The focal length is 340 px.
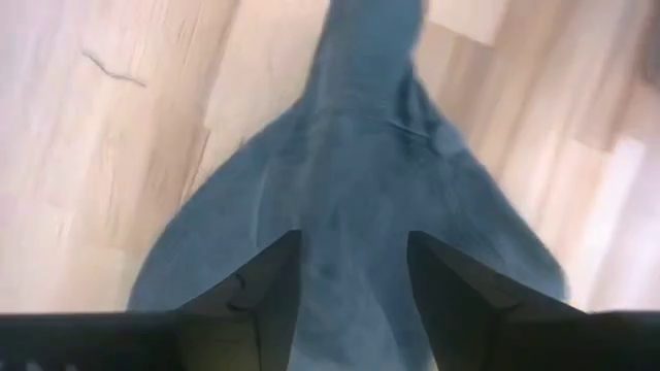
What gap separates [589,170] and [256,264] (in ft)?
0.71

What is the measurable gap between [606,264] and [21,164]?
0.34 meters

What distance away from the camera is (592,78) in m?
0.19

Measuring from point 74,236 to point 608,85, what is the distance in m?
0.31

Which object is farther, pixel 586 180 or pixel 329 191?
pixel 586 180

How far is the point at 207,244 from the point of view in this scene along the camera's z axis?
17.4cm

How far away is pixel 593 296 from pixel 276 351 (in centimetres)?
23.2

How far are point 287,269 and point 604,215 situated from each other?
22.3 centimetres

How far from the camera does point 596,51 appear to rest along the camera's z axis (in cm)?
19.2

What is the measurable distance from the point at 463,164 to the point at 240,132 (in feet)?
0.40

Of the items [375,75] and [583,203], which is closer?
[375,75]

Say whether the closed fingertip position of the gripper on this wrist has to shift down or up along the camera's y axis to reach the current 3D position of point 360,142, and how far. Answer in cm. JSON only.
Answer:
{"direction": "up", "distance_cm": 4.2}

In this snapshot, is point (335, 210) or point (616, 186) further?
point (616, 186)

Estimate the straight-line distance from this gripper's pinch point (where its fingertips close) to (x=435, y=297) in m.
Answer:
0.03

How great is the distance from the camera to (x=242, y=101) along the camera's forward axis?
0.17 meters

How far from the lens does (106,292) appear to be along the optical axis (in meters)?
0.17

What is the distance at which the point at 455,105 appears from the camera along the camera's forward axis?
7.27 inches

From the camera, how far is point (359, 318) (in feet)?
0.62

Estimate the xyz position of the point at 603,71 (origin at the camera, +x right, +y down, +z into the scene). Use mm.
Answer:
(162, -68, 194)

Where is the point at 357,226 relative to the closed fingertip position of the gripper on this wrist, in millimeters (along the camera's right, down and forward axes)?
(6, 3, 75)

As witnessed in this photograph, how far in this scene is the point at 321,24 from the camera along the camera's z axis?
0.558 feet

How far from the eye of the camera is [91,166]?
0.16 metres

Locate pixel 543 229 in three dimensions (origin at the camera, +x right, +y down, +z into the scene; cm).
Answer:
(13.2, 2.5, 20.2)

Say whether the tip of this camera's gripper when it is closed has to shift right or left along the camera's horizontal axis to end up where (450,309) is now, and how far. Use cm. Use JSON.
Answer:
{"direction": "right", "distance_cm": 1.8}

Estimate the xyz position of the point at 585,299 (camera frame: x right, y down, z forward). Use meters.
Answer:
(0.165, 0.072, 0.212)
